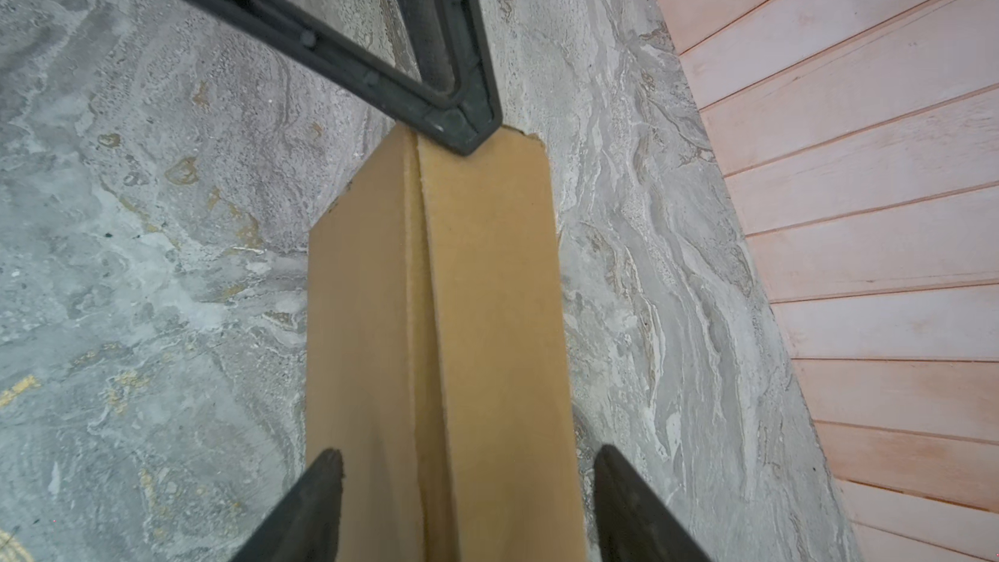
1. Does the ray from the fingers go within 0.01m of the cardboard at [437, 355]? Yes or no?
No
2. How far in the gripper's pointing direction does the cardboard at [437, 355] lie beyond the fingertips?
13mm
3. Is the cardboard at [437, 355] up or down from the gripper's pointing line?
Up
